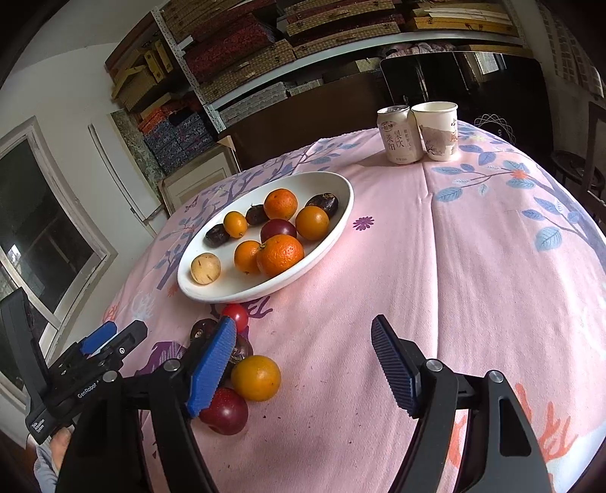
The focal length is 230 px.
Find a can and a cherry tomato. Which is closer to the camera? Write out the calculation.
Can: pixel (396, 122), depth: about 28.1 cm
Cherry tomato: pixel (236, 312), depth: about 20.9 cm
Compare the depths: 20.9 < 28.1
Answer: cherry tomato
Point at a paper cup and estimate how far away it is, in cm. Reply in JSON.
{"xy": [436, 117], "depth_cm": 23.7}
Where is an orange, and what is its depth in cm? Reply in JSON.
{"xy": [255, 377], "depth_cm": 14.2}
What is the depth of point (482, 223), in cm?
17.9
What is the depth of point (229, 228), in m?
0.329
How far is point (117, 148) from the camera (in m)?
1.026
